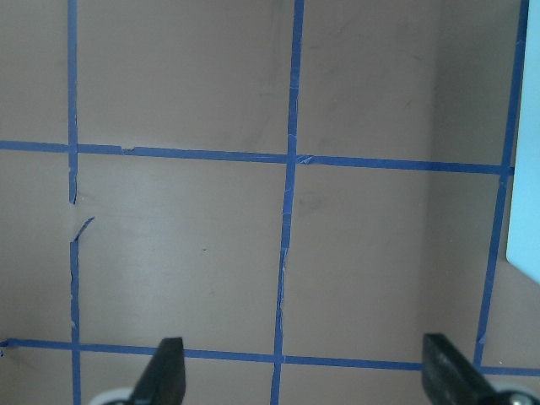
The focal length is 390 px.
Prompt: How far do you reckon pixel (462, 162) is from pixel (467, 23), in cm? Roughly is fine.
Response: 15 cm.

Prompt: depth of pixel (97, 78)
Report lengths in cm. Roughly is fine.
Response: 42 cm.

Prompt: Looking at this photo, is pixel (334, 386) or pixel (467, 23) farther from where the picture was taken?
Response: Pixel (334, 386).

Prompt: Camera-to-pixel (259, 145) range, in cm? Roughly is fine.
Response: 43 cm.

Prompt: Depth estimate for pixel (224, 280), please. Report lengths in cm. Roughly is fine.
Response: 46 cm.

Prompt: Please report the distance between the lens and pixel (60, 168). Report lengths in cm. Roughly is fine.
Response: 44 cm.

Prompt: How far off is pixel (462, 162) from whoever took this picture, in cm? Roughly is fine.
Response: 43 cm.

